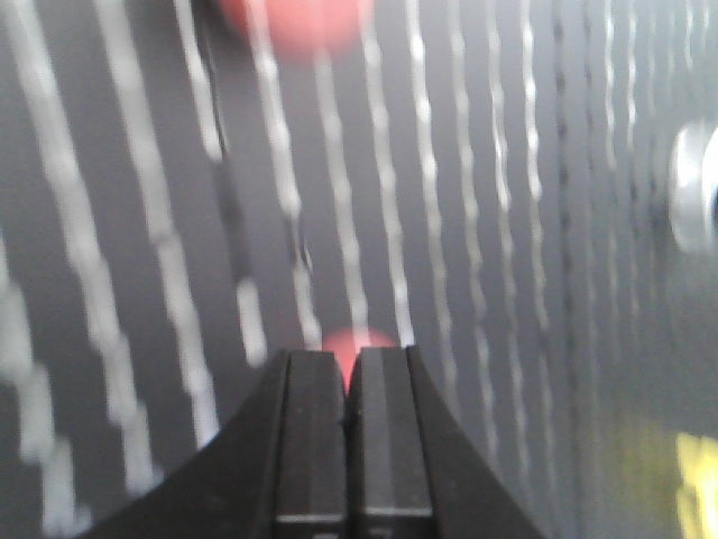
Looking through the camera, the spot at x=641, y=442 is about 0.275 metres away.
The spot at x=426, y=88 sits 0.175 metres from the camera.
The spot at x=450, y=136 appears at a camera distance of 0.183 metres.
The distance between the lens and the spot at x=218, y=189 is 0.144 metres.
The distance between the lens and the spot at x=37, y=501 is 0.126 metres.
